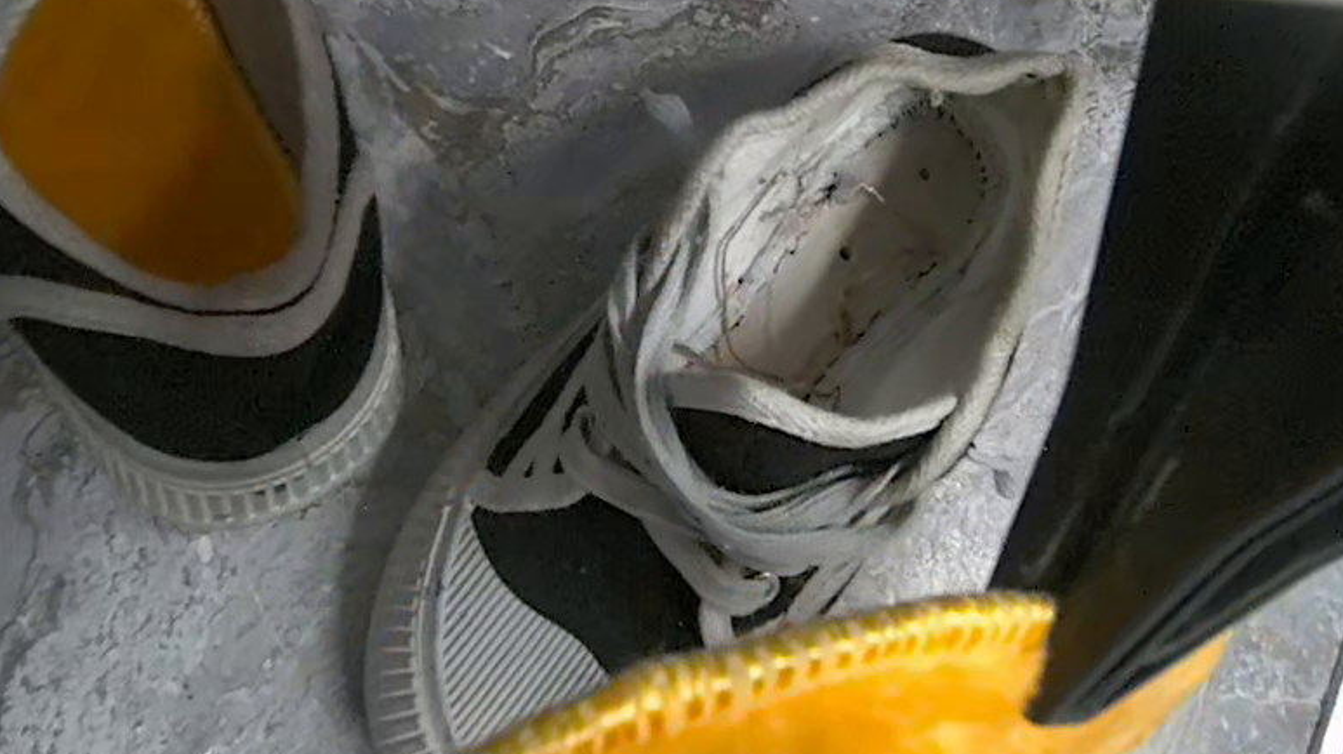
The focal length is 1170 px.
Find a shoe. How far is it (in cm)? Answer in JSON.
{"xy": [676, 487], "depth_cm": 24.1}
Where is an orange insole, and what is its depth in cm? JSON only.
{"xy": [132, 132], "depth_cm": 26.2}
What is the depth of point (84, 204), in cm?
24.8
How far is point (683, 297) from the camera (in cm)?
24.7
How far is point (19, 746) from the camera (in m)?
0.263
